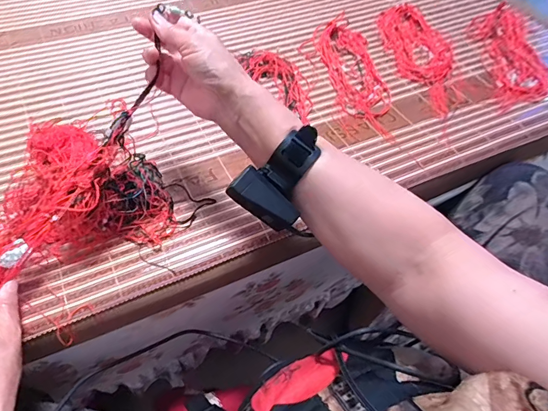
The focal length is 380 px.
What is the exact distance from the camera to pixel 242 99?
0.361 m

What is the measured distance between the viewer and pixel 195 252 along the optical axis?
433 millimetres

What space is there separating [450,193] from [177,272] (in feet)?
1.373

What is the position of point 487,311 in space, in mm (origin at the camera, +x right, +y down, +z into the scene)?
(143, 73, 280)

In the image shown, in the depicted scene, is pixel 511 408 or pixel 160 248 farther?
pixel 160 248

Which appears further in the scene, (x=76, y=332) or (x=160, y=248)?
(x=160, y=248)

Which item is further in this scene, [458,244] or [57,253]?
[57,253]

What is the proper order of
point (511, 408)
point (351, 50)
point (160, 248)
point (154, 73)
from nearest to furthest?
point (511, 408) → point (154, 73) → point (160, 248) → point (351, 50)

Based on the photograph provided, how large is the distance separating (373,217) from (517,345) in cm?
13.9

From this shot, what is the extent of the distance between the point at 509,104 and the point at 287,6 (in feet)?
1.429

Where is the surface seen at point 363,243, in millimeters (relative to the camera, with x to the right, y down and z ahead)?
(79, 36, 362)

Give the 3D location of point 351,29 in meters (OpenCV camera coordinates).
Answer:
(0.139, -0.332, 0.756)

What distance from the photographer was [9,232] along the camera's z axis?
0.397 m

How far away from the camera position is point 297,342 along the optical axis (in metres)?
0.940

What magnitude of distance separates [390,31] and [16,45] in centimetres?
69.8

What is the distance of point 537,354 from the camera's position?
0.820ft

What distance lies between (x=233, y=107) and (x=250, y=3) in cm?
53.7

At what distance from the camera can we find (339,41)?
73.8 cm

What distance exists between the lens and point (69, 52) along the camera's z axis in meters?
0.632

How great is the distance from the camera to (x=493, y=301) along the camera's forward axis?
283 mm

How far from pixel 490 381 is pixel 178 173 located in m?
0.399

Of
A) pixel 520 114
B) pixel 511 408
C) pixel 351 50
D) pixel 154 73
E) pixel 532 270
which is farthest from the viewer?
pixel 351 50

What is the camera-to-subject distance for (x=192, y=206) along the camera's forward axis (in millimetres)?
475
